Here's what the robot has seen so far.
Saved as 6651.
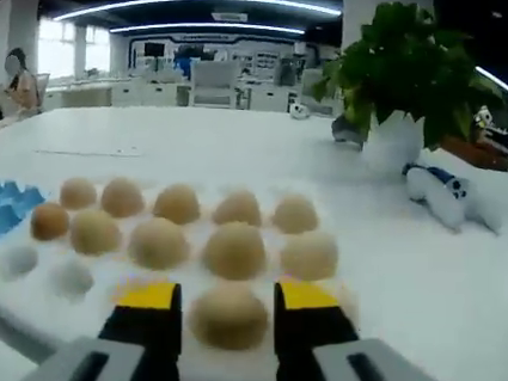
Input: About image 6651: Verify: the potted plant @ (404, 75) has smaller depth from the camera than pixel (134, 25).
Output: Yes.
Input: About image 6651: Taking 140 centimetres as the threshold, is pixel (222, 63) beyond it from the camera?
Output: Yes.
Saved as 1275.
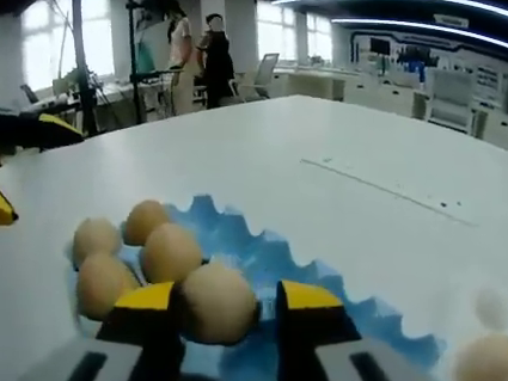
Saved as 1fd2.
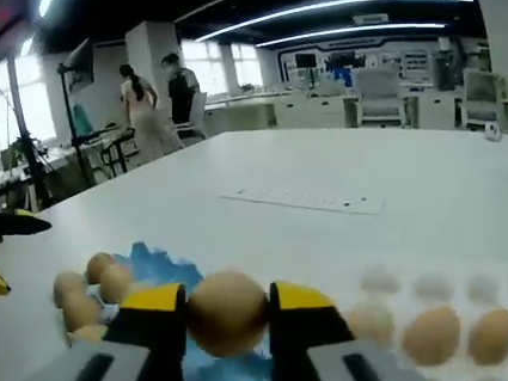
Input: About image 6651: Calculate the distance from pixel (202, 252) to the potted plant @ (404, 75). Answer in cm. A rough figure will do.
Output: 38 centimetres.
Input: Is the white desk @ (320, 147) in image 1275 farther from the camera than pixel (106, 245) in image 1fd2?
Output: Yes.
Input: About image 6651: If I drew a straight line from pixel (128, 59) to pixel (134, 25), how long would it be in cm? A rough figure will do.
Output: 96 centimetres.
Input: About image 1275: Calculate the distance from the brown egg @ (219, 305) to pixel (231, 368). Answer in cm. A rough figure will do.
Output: 3 centimetres.
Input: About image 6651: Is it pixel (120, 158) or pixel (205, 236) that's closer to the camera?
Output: Pixel (205, 236).
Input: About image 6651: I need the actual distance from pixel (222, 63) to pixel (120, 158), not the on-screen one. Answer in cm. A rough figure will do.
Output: 218 centimetres.
